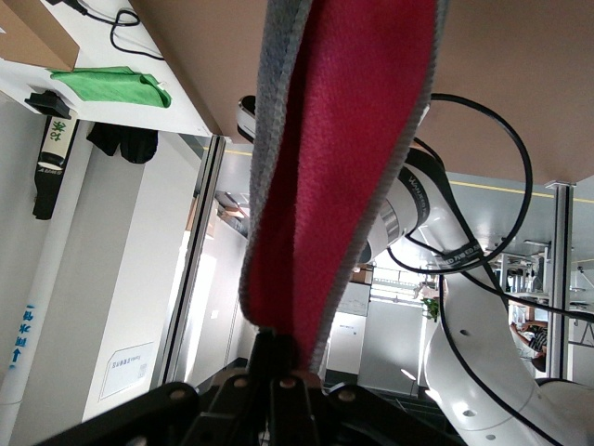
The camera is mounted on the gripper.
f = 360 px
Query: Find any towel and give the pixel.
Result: [343, 168]
